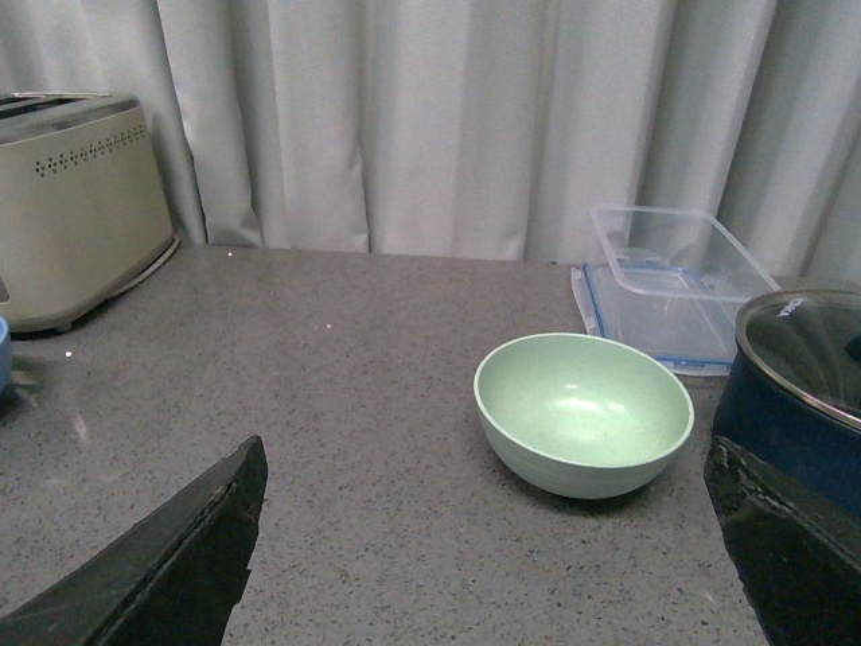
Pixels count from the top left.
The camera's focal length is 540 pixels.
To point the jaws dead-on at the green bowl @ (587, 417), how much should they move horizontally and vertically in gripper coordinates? 10.6 cm to the right; 18.4 cm down.
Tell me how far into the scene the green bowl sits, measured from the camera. ~39.5 cm.
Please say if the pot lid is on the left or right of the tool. Right.
